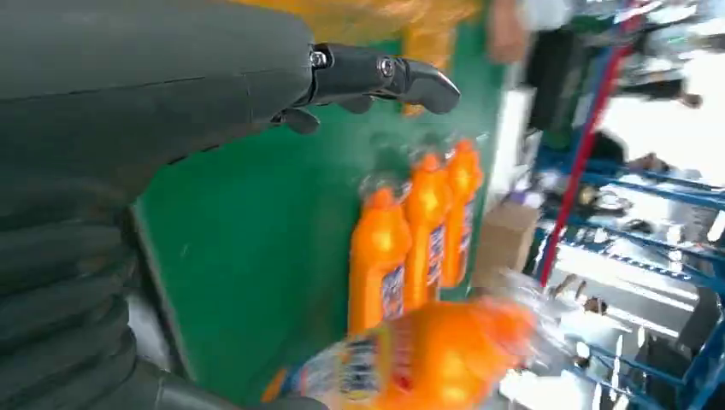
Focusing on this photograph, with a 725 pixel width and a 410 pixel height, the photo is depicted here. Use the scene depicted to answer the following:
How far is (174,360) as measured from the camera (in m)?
0.305

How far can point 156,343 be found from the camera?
28.5cm

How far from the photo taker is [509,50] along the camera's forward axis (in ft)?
2.047

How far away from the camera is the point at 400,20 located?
1.322 feet

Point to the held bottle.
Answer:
(428, 360)

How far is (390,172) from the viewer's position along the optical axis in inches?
19.15

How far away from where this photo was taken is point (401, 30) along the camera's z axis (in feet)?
1.345
